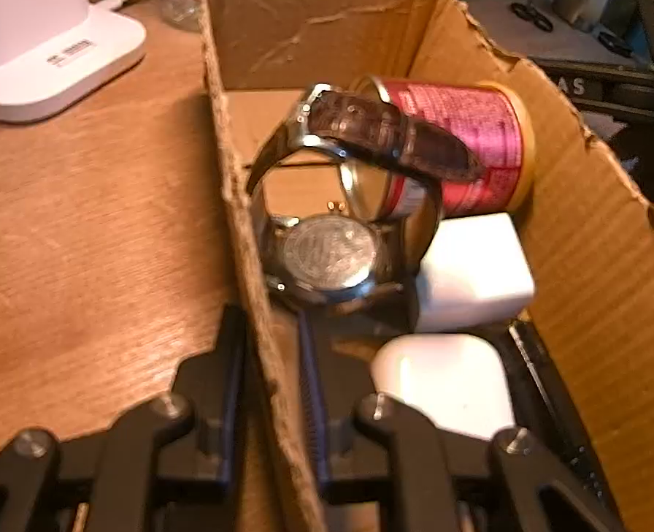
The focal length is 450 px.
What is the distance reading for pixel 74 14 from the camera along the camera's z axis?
18.9 cm

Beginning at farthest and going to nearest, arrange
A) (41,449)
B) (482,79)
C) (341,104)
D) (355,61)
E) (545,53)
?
1. (545,53)
2. (355,61)
3. (482,79)
4. (341,104)
5. (41,449)

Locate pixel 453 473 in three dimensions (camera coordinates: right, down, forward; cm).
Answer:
(2.4, 3.8, 7.4)

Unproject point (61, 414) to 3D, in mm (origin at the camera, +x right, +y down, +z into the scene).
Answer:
(-75, 46, 109)

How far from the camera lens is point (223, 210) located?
16.7 cm

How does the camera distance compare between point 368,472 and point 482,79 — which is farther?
point 482,79

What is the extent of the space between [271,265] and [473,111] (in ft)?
0.288

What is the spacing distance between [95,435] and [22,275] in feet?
0.277

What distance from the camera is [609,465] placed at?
13.0cm

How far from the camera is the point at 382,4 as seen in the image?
0.627ft

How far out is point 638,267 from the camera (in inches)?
4.93

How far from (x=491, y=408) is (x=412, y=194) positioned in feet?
0.236

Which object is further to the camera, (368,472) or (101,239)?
(101,239)

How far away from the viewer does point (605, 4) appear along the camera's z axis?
42.4 cm

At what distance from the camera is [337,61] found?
0.210 metres

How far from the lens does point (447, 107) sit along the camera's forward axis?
0.470ft

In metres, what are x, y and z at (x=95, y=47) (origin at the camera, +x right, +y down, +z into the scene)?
(-0.117, -0.111, 0.188)

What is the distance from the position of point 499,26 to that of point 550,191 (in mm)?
314

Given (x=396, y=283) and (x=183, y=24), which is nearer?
(x=396, y=283)

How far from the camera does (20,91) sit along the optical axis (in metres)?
0.157

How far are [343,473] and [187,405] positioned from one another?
3.1 cm

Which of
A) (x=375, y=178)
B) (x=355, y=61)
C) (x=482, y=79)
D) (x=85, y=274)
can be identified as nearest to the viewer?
(x=85, y=274)

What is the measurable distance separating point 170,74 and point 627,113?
0.220m
